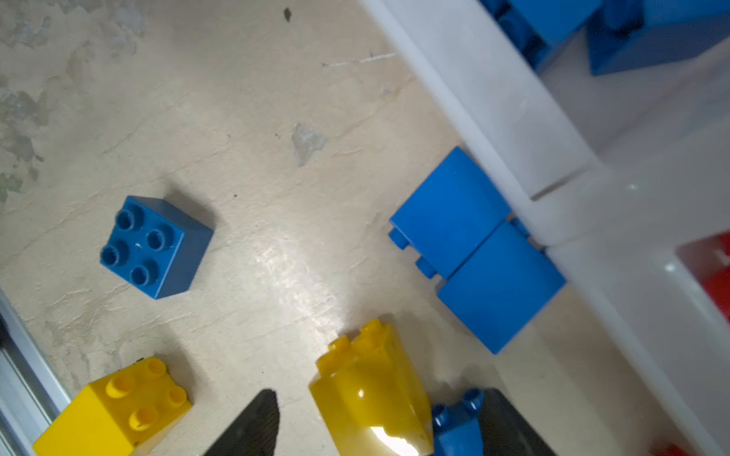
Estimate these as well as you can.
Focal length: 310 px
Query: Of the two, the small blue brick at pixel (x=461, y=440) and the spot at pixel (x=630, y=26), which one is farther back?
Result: small blue brick at pixel (x=461, y=440)
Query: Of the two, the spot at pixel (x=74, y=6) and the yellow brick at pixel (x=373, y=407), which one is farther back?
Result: spot at pixel (x=74, y=6)
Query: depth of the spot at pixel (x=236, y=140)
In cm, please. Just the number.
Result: 15.3
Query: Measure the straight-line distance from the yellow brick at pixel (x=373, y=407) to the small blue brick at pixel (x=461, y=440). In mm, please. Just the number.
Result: 41
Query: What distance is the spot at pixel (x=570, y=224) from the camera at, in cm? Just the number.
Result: 8.8
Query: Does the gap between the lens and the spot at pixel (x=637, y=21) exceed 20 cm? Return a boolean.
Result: false
